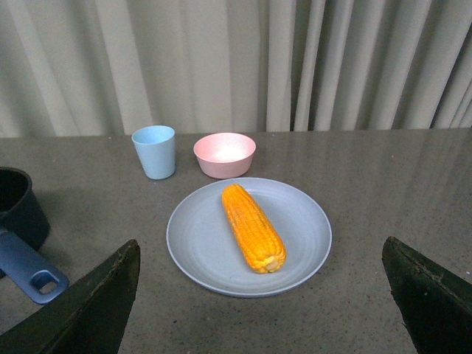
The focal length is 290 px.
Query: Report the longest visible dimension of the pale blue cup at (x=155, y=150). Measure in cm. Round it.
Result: ~10 cm
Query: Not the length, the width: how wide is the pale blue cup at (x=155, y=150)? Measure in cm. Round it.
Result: ~7 cm
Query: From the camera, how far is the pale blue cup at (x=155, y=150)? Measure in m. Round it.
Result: ~0.51 m
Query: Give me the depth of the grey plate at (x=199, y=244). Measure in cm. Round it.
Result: ~40 cm
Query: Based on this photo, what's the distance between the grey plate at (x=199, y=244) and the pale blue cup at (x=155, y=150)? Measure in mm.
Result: ~196 mm
